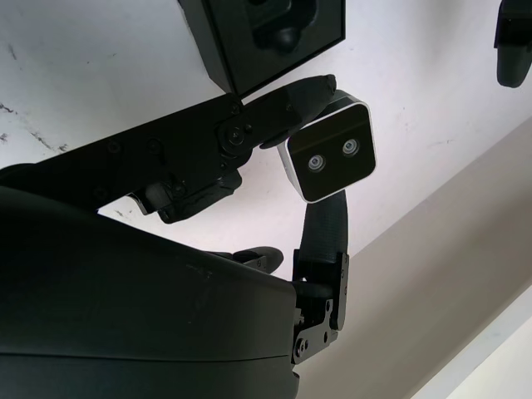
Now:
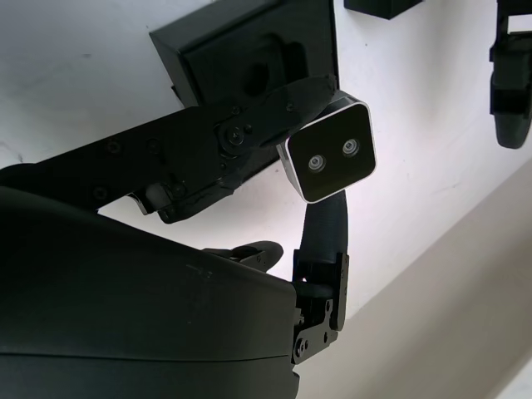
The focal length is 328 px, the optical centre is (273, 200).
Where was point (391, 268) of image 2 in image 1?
[383, 221]
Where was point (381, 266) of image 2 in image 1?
[373, 217]
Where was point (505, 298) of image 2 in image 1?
[489, 254]
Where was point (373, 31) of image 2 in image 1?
out of view
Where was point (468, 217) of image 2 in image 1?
[461, 174]
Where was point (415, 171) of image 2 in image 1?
[413, 119]
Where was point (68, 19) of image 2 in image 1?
out of view
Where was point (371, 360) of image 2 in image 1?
[357, 308]
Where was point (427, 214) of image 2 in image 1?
[421, 167]
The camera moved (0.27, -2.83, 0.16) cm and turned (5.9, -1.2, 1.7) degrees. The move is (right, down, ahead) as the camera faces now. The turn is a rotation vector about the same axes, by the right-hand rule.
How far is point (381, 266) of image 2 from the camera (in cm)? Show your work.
In image 1: (373, 217)
Lens distortion: small
Corrected for the turn = (373, 217) rotated by (-5.9, 1.2, -1.7) degrees = (383, 248)
Shift in y = 248 - 266 = -18 px
Pixels from centre = 248 - 200 = 48 px
Depth = (focal length · move down - pixels from centre · move ahead) / shift = (328 · (-2.83) - 48 · 0.16) / (-18) = (-928.24 - 7.68) / (-18) = -935.92 / (-18) = 52.0 cm
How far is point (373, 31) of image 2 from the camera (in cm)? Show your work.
In image 1: out of view, so can't triangulate
Estimated depth ≈ 24.5 cm
